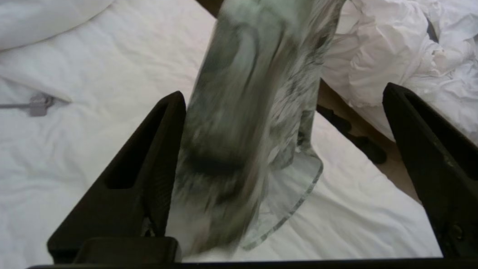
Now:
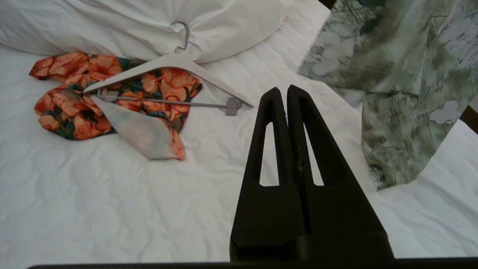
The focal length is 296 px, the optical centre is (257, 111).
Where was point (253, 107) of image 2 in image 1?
[71, 103]
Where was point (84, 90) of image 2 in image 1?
out of view
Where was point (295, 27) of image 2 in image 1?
[133, 4]
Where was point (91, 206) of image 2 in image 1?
out of view
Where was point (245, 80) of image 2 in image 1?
[60, 70]
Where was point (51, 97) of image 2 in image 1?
out of view
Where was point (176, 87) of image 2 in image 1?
out of view
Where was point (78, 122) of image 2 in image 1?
out of view
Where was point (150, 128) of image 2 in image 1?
out of view
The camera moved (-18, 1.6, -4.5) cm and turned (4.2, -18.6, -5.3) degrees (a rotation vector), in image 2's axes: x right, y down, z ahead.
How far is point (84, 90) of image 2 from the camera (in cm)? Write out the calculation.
In image 1: out of view, so can't triangulate
Depth ~ 76.2 cm
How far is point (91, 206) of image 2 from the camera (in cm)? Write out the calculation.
In image 1: out of view, so can't triangulate
Depth ~ 61.7 cm
